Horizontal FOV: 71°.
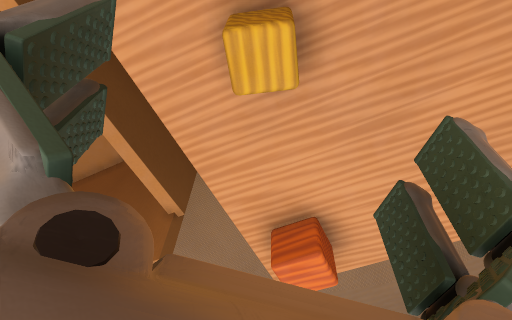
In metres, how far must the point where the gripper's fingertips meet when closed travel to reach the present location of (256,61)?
0.29

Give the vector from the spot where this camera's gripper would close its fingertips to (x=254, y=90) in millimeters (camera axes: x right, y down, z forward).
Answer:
(-6, -69, 291)

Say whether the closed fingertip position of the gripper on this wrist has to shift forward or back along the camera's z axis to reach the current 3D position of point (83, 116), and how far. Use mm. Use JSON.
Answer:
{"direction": "back", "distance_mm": 19}

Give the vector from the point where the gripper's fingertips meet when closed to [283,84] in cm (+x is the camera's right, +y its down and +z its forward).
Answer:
(2.8, -7.4, 28.5)

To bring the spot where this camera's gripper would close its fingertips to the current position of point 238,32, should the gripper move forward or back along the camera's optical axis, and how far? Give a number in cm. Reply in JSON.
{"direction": "forward", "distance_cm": 25.4}

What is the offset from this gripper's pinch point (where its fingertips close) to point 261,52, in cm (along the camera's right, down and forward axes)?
(0.2, -10.5, 26.5)

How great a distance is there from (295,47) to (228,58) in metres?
0.07

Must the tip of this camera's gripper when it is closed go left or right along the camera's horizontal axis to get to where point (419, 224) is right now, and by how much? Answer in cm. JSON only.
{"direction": "right", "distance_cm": 5.1}

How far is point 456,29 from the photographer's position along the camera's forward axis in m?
0.45

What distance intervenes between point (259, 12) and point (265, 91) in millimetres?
96

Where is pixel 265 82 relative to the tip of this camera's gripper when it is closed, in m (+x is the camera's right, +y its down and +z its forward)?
(0.007, -0.077, 0.284)

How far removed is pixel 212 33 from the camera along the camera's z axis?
1.516ft

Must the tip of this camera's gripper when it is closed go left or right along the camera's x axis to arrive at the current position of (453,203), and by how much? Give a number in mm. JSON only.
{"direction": "right", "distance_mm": 55}

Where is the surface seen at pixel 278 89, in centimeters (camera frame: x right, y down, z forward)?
(2.6, -8.3, 41.8)

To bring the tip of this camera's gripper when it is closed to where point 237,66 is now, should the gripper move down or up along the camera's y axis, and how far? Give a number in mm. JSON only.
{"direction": "up", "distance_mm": 93}

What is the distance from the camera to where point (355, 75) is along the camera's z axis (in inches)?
19.15

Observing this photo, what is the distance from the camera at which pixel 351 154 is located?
1.831 ft

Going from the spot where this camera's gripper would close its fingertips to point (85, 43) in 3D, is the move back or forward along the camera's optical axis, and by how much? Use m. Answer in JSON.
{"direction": "back", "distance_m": 0.032}

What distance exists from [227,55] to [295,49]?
0.08 m

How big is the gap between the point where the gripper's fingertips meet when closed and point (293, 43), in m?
0.29
